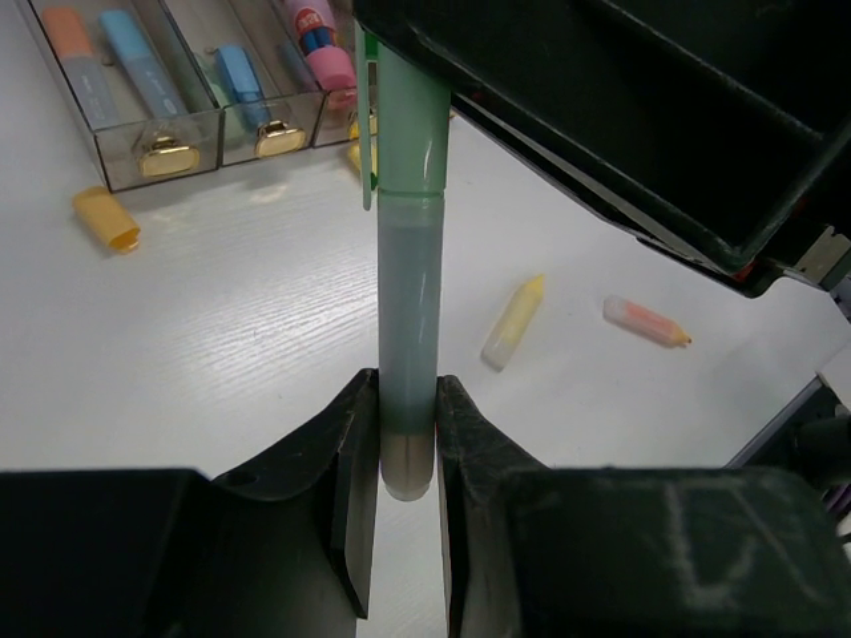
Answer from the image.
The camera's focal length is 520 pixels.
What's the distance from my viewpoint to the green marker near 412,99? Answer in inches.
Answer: 3.7 in from the camera.
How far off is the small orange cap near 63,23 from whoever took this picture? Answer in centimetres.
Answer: Its depth is about 36.4 cm.
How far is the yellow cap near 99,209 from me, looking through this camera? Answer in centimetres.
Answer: The camera is 33.1 cm from the yellow cap near 99,209.
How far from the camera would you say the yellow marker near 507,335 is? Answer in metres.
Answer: About 0.436 m from the camera.
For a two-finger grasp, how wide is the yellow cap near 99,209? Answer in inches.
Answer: I'd say 0.9 in.
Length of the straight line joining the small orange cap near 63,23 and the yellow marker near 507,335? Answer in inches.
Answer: ~15.7 in
